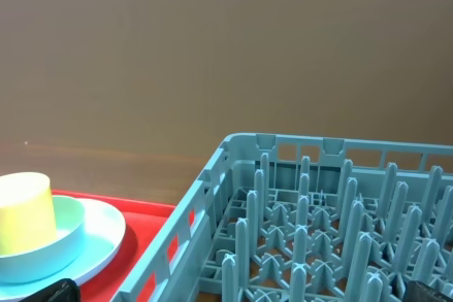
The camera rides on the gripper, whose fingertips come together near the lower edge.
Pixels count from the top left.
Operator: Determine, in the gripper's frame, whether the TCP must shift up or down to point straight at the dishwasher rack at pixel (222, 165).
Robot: down
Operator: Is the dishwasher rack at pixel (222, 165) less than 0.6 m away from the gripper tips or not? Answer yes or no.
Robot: yes
